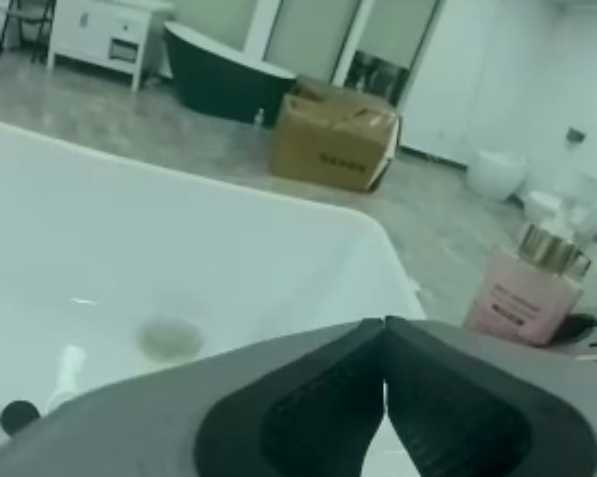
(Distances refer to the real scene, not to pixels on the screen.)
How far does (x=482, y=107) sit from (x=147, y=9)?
12.737ft

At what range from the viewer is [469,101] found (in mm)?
3413

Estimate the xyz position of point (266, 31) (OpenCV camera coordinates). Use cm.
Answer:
(-42.3, -217.8, 311.5)

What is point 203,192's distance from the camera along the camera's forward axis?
896 mm

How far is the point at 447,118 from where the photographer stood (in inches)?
140.52

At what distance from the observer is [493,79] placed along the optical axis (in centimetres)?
321.1

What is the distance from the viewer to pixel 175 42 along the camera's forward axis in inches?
100.49

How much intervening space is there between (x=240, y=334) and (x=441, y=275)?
1.289 metres

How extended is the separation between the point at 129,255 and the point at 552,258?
0.983 m

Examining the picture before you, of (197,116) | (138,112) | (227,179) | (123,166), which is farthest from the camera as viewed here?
(197,116)

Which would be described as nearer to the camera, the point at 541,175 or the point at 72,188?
the point at 72,188

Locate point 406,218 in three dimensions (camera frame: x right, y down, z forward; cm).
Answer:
(79.0, -12.8, 235.4)

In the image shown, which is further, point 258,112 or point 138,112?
point 258,112

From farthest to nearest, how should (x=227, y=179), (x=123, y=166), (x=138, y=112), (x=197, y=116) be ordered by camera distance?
(x=197, y=116) > (x=138, y=112) > (x=227, y=179) > (x=123, y=166)

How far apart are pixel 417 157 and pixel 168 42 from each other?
3043 millimetres

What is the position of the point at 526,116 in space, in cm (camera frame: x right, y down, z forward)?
(278.9, -142.0, 323.4)

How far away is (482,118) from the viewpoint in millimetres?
3499

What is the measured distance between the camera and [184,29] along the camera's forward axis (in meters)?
2.802

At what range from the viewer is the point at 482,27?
2.897 m

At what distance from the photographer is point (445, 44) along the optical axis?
10.088 feet

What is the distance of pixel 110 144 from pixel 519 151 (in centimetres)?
417.9

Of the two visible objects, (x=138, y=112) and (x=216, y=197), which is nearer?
(x=216, y=197)

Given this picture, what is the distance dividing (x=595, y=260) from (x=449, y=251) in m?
1.077
